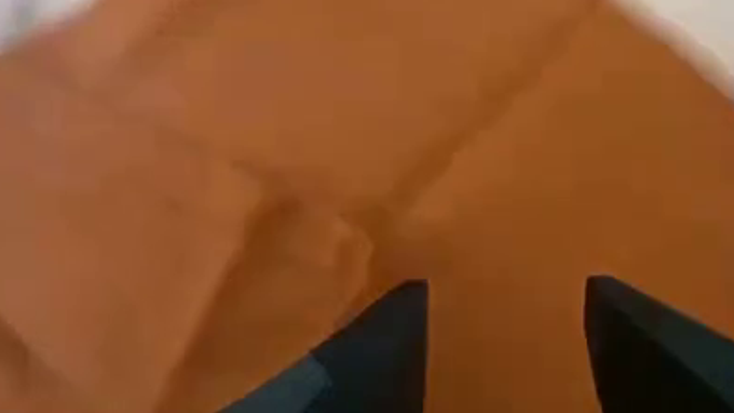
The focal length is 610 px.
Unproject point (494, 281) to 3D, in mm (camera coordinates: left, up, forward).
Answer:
(-32, -19, 149)

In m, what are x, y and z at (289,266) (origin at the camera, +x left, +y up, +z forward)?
(0.019, -0.016, 0.162)

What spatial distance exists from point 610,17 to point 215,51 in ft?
0.361

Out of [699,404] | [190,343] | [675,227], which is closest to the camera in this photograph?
[699,404]

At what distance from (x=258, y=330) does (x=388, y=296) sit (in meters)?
0.074

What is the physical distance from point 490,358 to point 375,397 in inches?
3.49

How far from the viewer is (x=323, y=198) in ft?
0.534

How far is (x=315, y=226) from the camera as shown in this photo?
0.162 meters

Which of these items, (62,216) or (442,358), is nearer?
(442,358)

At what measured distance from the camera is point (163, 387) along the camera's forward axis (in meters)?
0.161

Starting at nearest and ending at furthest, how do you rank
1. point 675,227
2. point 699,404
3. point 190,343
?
point 699,404
point 675,227
point 190,343

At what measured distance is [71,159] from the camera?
17.7 centimetres

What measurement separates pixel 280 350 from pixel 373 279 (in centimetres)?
3.0

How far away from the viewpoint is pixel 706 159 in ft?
0.467

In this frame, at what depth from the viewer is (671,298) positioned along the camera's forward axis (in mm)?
138

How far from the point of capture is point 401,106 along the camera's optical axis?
0.162 meters

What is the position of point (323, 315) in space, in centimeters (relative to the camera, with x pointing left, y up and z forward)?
(1.1, -2.8, 15.8)

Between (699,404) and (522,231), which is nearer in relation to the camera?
(699,404)

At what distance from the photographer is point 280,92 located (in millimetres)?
171

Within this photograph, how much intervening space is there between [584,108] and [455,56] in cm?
3.7

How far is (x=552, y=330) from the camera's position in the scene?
0.145 metres

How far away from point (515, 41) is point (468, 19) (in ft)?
0.047

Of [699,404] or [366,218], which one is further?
[366,218]
